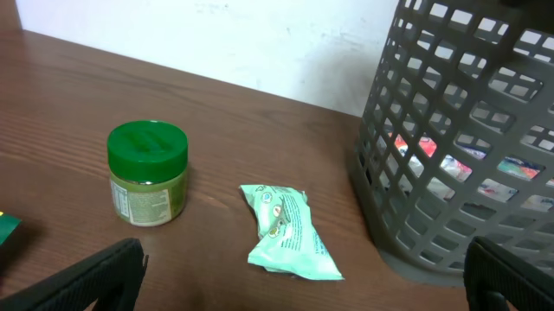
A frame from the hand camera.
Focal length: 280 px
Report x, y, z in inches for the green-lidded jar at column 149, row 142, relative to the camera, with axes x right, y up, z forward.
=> (-4.5, 0.5, 9.6)
